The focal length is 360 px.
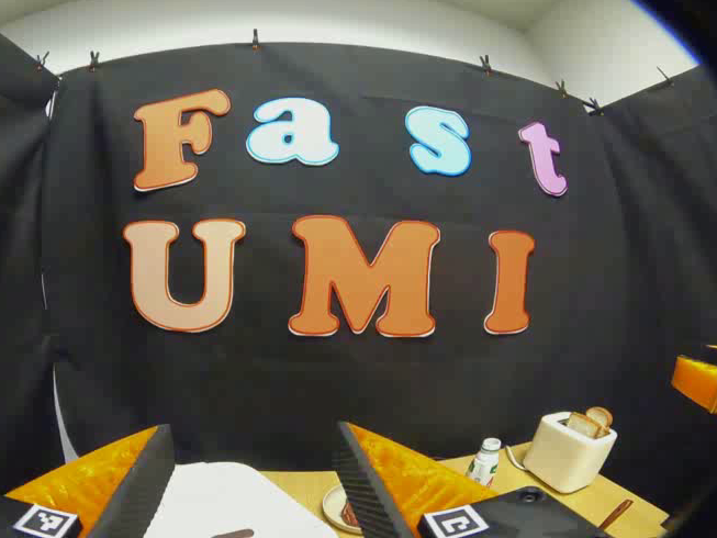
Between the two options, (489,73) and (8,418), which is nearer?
(8,418)

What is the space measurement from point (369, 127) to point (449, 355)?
28.32 inches

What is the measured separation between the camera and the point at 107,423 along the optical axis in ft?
2.383

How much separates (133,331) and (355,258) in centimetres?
61.7

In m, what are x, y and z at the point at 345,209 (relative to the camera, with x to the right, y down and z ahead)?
(-0.029, -0.170, 0.873)

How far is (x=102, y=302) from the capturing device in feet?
2.504

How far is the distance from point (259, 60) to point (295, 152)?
408 millimetres

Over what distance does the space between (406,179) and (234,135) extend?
1.572 feet

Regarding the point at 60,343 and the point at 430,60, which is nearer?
the point at 60,343

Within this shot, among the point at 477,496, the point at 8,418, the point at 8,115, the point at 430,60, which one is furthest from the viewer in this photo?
the point at 430,60

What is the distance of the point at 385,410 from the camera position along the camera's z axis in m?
0.850

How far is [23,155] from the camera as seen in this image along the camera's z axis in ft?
2.028

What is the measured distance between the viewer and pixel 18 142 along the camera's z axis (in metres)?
0.588

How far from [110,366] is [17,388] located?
11.43 inches

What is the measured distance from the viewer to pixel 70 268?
0.737 m

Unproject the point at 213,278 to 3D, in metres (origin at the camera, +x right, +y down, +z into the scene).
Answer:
(-0.349, 0.024, 0.797)

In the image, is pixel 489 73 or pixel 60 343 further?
pixel 489 73

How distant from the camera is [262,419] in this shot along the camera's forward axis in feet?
2.598

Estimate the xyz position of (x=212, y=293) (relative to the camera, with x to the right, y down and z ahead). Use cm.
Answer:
(-35.2, 6.7, 79.5)

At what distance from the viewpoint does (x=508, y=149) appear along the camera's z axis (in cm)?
100.7

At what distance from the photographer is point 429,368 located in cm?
88.2

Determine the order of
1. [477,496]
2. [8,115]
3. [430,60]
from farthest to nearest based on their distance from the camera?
[430,60]
[8,115]
[477,496]

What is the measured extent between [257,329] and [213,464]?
410 mm
